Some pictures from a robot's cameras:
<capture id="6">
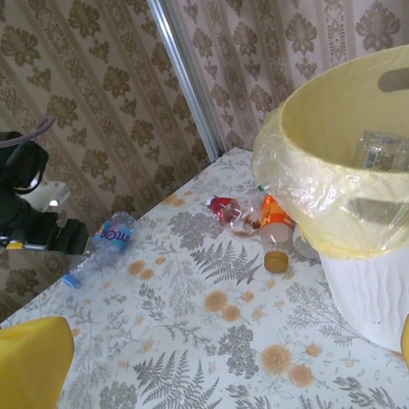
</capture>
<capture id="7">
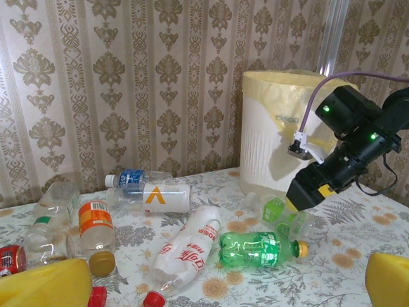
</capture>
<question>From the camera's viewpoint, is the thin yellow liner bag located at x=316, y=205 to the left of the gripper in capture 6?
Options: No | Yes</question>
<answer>No</answer>
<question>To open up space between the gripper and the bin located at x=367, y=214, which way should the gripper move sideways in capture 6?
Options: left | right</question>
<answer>left</answer>
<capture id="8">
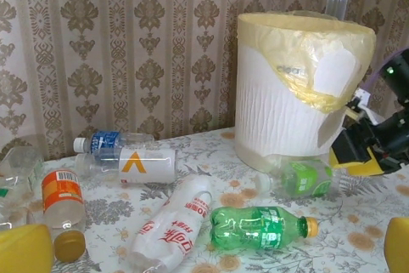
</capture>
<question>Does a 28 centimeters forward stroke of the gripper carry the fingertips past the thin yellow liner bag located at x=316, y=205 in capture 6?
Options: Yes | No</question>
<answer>Yes</answer>
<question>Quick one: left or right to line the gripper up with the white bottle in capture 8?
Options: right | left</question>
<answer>left</answer>
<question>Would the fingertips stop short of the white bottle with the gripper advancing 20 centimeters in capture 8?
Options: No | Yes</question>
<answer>Yes</answer>
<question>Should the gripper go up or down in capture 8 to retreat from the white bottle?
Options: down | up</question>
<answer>up</answer>
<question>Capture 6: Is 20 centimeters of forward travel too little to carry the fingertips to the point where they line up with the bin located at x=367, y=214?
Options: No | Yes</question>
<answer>No</answer>
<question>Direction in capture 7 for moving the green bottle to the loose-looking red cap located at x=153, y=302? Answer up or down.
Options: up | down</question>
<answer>down</answer>
